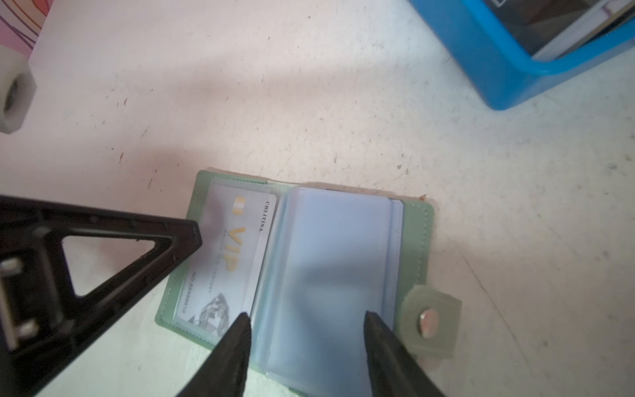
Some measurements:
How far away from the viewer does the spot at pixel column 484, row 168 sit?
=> Depth: 0.111 meters.
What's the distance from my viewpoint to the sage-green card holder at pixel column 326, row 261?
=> I'd estimate 0.120 meters.
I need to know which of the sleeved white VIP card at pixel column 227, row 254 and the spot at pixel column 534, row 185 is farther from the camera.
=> That would be the sleeved white VIP card at pixel column 227, row 254.
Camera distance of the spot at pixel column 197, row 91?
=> Its depth is about 0.201 meters.
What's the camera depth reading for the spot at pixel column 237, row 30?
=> Looks like 0.200 meters.
